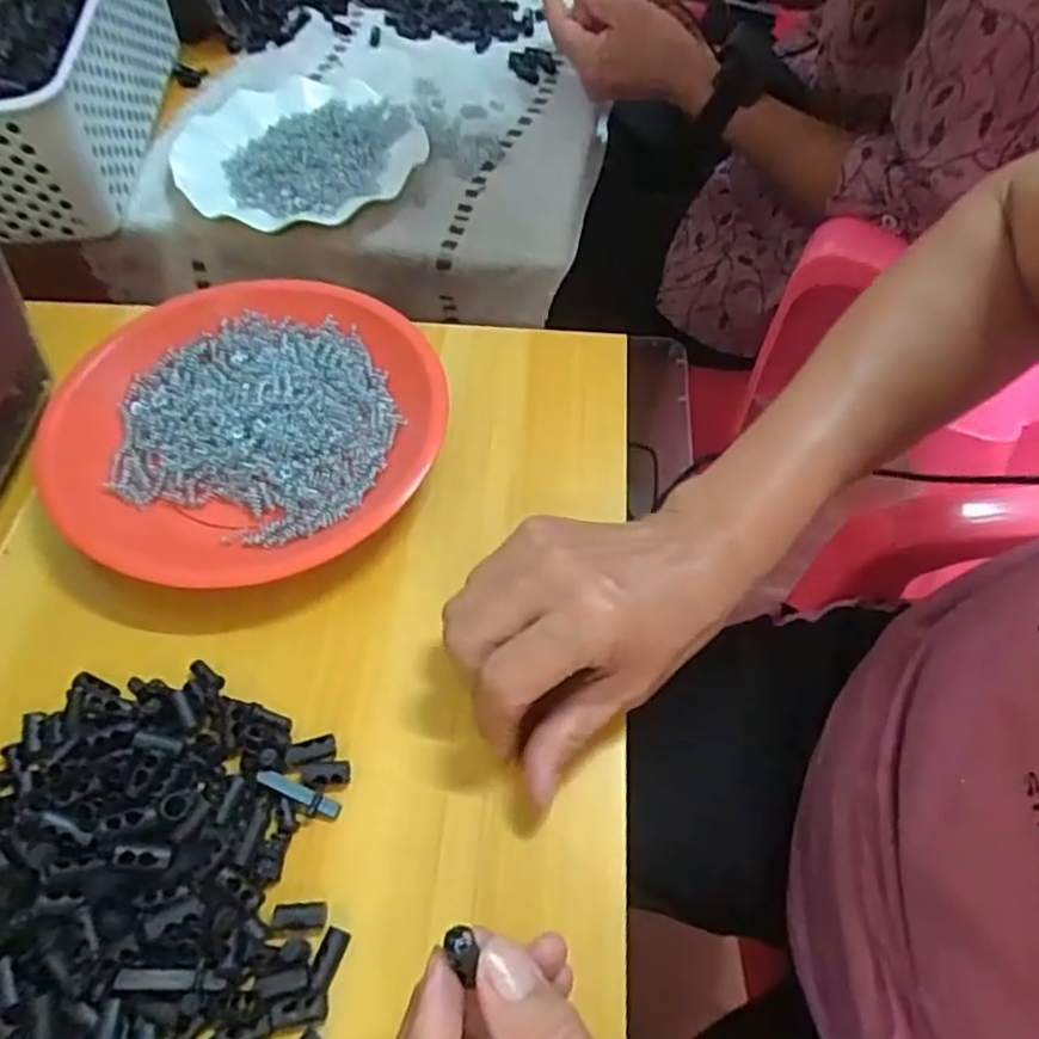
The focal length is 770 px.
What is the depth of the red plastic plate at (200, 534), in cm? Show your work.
Edges: (36, 433), (444, 433)
Physical span ≈ 21.3 cm
Apparent span = 444 − 36 = 408 px
Depth = focal length × physical span ÷ apparent span = 770 × 21.3 ÷ 408 = 40.2 cm
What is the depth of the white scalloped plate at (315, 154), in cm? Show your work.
Edges: (169, 167), (428, 139)
Physical span ≈ 20.3 cm
Apparent span = √((428 − 169)² + (167 − 139)²) = 261 px
Depth = focal length × physical span ÷ apparent span = 770 × 20.3 ÷ 261 = 59.9 cm
